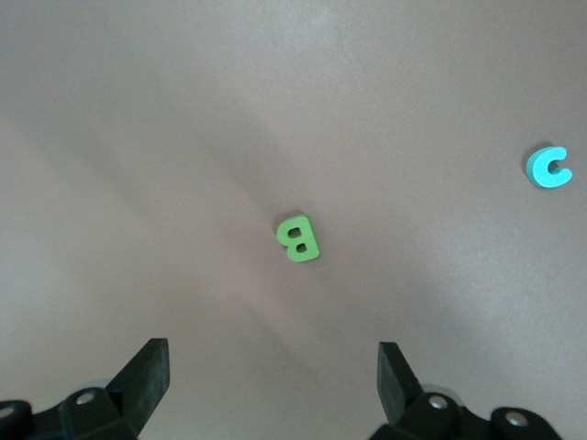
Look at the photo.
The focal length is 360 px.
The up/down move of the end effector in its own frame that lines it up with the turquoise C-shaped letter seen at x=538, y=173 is 8.9 cm up.
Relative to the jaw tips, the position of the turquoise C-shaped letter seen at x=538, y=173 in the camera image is higher.
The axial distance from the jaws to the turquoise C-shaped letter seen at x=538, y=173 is 6.7 cm.
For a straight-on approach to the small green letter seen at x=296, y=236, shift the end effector 1.0 cm right and 4.6 cm up.
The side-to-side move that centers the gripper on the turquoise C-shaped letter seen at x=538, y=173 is 16.4 cm right.
